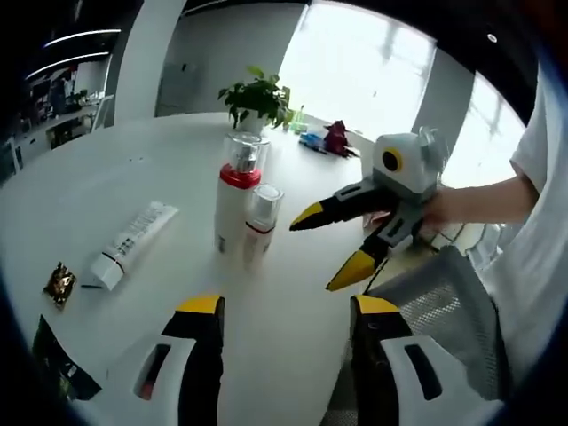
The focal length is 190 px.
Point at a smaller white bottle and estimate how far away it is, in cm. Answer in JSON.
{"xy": [267, 197], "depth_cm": 18.5}
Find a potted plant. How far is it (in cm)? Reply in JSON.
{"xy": [257, 104], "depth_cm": 78.0}
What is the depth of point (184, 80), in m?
2.206
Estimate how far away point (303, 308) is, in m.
0.222
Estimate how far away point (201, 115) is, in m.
1.057
